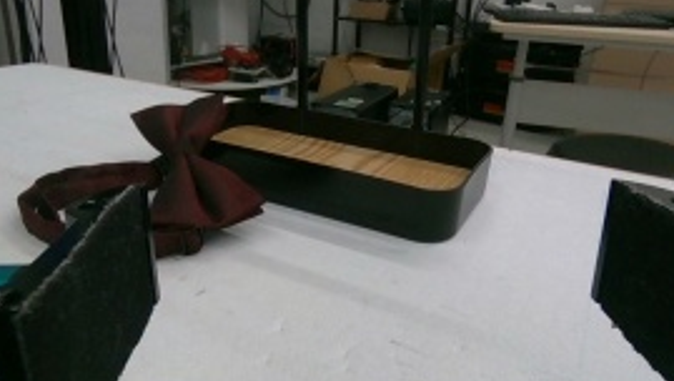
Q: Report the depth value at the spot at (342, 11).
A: 319.5 centimetres.
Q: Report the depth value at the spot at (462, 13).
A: 298.8 centimetres.
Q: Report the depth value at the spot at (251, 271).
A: 24.9 centimetres.
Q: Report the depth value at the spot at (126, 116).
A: 47.3 centimetres.
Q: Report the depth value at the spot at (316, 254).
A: 26.8 centimetres.
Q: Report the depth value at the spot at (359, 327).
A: 21.5 centimetres.
